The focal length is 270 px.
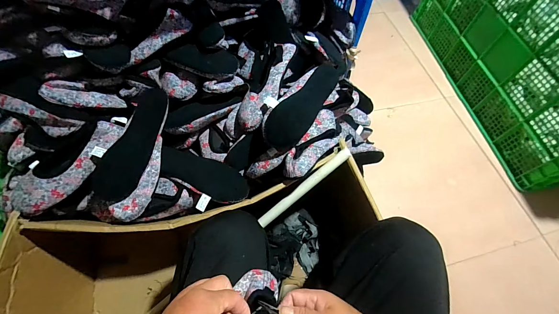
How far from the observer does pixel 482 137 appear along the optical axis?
114.0 cm

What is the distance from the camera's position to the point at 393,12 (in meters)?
1.60

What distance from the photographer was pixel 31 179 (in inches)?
21.98

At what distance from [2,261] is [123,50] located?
487mm

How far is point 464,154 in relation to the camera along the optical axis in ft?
3.48

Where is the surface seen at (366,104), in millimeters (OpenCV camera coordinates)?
(328, -200, 1022)

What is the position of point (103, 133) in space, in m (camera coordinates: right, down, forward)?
(-0.405, -0.053, 0.621)

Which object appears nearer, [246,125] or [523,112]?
[246,125]

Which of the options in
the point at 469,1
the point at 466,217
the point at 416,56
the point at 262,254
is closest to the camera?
the point at 262,254

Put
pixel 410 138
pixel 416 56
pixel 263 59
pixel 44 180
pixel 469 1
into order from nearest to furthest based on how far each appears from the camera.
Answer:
pixel 44 180 < pixel 263 59 < pixel 410 138 < pixel 469 1 < pixel 416 56

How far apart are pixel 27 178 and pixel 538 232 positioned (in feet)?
4.74

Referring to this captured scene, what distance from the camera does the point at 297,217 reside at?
796mm

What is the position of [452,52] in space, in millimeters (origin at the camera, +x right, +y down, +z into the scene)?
(825, -498, 1286)

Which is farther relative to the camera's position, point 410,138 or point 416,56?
point 416,56

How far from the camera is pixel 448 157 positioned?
3.447 ft

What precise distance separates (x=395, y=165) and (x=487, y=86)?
1.769 feet

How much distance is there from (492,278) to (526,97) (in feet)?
2.17

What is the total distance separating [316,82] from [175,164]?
1.302 feet

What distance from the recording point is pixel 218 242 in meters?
0.44

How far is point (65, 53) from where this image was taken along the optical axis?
60.2 centimetres

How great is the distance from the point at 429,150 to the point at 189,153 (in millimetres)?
888

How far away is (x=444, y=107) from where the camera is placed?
46.89 inches
